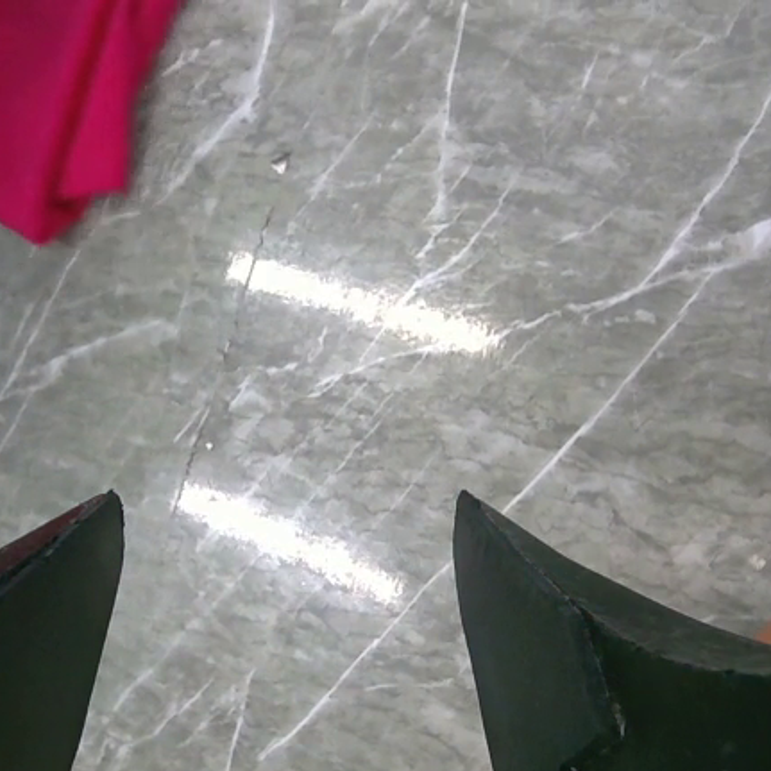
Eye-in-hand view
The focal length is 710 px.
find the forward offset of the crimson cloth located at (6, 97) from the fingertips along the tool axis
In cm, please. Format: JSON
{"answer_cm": 33.3}
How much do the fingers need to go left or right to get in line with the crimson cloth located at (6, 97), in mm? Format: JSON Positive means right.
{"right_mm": -178}
